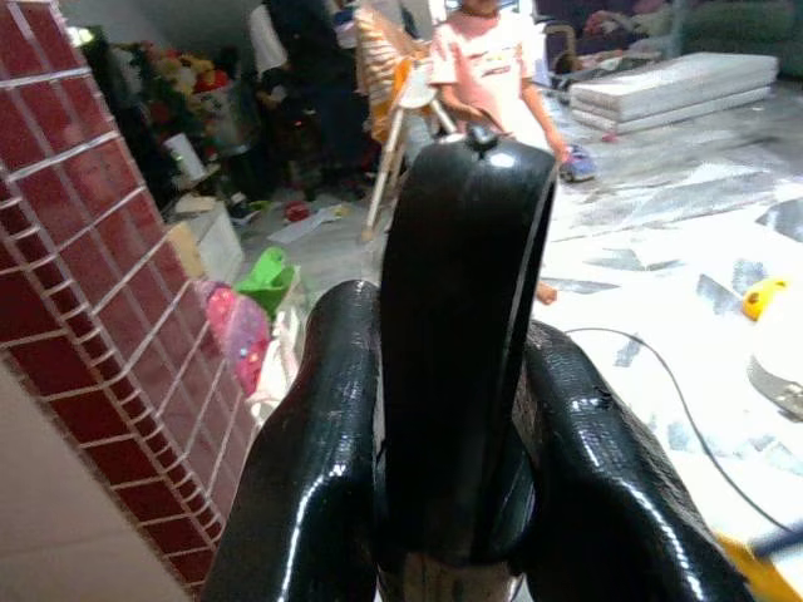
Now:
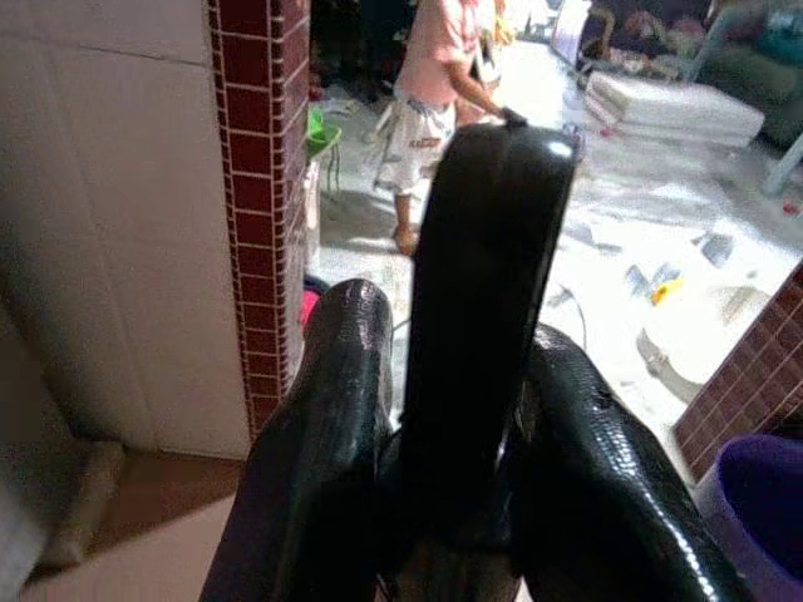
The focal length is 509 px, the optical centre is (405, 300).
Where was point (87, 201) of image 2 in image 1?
out of view
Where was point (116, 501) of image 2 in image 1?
out of view
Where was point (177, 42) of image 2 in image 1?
out of view
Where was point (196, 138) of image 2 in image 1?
[5, 422]
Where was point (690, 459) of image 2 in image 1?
out of view
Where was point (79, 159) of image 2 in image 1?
out of view
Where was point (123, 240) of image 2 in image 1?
out of view
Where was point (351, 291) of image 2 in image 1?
on the gripper
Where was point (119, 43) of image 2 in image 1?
out of view
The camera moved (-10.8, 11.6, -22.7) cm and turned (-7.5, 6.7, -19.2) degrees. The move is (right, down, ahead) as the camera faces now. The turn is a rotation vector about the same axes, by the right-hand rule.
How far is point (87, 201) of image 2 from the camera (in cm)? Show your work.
Match in image 1: out of view, so can't triangulate
Estimated depth ≈ 63.1 cm
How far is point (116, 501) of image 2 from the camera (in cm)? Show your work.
Match in image 1: out of view, so can't triangulate
Estimated depth ≈ 91.3 cm
